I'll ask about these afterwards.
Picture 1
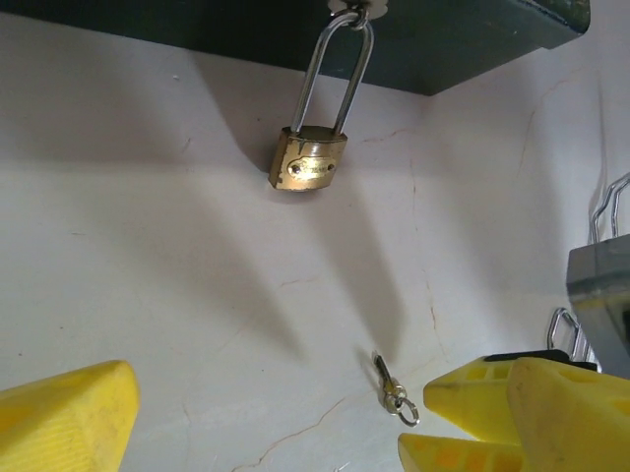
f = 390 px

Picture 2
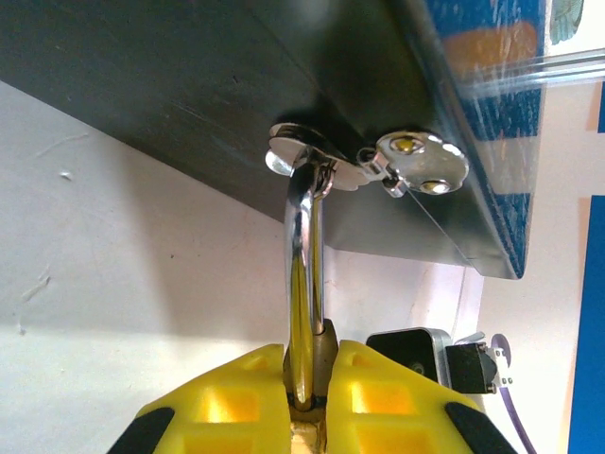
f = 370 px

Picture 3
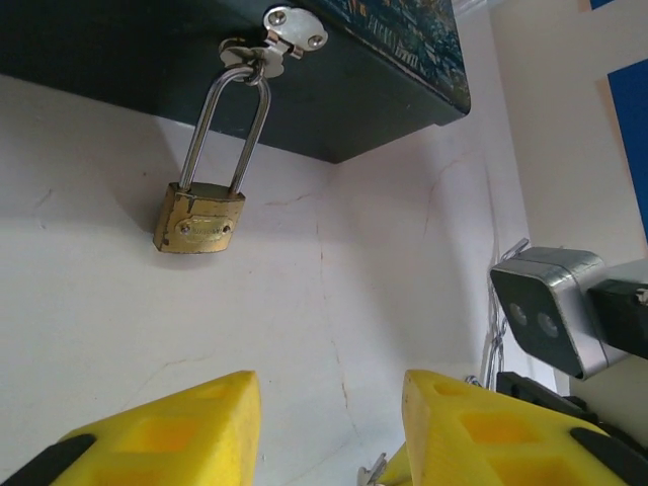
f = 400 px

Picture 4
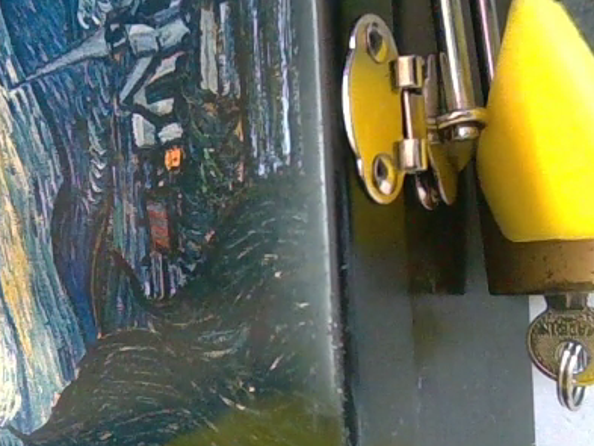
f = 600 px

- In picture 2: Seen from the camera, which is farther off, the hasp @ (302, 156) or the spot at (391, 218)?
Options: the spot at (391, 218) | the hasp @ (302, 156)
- the spot at (391, 218)
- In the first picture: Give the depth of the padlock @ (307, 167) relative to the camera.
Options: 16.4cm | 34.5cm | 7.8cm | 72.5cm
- 16.4cm
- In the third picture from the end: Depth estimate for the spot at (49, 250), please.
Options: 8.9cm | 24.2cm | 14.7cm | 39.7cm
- 8.9cm
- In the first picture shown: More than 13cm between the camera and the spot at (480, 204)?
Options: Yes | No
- Yes
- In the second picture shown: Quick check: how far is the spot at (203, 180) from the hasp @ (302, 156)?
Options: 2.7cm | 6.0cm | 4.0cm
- 6.0cm
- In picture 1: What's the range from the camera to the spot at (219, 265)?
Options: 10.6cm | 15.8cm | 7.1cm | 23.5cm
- 15.8cm
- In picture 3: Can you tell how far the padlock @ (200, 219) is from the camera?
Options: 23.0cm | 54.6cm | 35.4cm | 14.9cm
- 14.9cm
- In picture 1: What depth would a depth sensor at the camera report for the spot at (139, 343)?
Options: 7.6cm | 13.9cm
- 13.9cm
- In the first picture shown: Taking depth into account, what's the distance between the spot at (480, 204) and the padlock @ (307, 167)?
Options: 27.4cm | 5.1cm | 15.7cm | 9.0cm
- 15.7cm
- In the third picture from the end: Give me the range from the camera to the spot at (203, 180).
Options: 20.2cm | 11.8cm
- 11.8cm
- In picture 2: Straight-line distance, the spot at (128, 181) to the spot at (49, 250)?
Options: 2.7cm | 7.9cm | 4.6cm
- 2.7cm
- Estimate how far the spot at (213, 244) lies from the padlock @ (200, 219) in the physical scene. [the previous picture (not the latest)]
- 1.4cm
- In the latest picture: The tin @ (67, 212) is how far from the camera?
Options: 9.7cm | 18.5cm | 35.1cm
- 9.7cm
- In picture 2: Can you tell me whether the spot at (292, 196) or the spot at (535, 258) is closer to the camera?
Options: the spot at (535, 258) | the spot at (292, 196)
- the spot at (292, 196)
